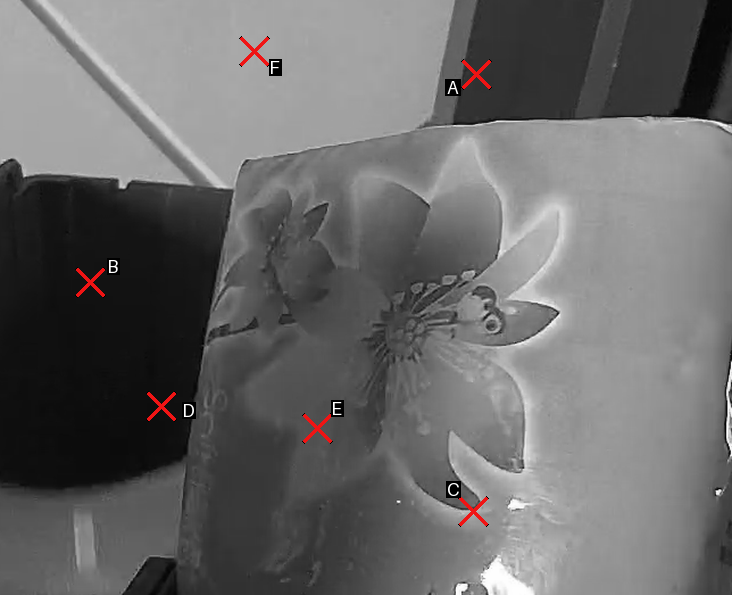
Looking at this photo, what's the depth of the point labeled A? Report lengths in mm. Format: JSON {"estimate_mm": 591}
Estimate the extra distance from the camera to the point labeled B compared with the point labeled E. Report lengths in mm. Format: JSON {"estimate_mm": 379}
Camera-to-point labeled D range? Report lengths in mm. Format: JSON {"estimate_mm": 510}
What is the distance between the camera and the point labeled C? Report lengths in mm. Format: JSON {"estimate_mm": 77}
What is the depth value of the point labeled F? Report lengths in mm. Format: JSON {"estimate_mm": 647}
